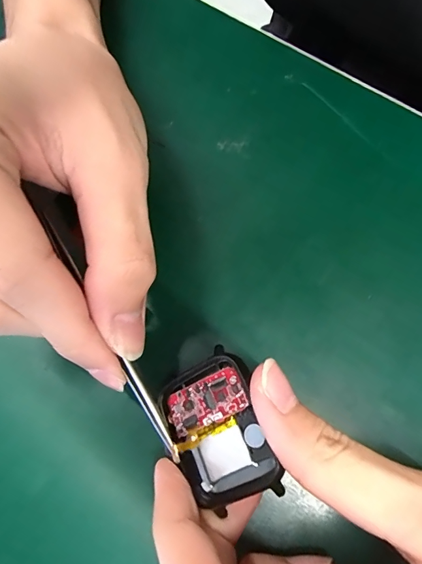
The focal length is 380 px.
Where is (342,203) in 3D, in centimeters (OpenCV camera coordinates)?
(6.1, -3.6, 17.3)

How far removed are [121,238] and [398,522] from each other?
0.107m

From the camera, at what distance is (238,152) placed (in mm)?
190

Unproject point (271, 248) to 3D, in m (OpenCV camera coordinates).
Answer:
(0.027, -0.015, 0.169)

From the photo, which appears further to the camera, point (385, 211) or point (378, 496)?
point (385, 211)

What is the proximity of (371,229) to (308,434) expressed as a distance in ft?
0.332

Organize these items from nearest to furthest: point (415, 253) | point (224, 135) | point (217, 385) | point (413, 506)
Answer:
point (413, 506) → point (217, 385) → point (415, 253) → point (224, 135)

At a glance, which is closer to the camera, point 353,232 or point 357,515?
point 357,515

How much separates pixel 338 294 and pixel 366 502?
83 millimetres

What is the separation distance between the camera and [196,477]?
0.131 meters

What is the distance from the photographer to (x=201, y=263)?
0.549 feet

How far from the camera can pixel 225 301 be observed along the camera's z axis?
16.3 cm

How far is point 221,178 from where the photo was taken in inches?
7.19

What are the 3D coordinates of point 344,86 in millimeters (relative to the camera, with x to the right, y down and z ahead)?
(71, -104, 201)

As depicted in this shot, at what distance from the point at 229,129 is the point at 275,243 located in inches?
2.74

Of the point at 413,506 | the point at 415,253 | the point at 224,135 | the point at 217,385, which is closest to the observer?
the point at 413,506

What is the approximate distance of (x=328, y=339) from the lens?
15.5cm

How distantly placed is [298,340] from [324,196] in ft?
0.225

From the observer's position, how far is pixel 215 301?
0.534 ft

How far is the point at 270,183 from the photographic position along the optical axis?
0.178 metres

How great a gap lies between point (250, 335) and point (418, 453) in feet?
0.242

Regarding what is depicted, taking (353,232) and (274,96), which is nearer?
(353,232)

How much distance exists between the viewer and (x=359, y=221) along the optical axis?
17.0cm
